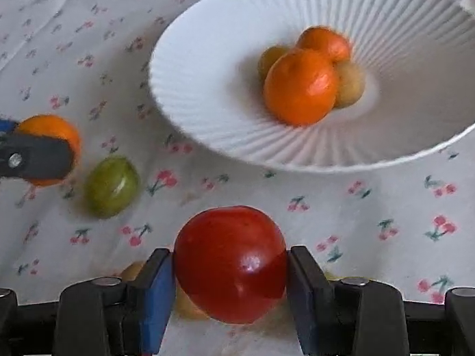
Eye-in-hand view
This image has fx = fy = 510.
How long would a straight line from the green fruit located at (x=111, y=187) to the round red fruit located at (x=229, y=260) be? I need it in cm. 14.8 cm
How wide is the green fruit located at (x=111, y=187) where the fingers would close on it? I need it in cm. 3.6 cm
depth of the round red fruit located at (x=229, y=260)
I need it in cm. 12.8 cm
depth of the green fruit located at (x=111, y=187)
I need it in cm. 26.2 cm
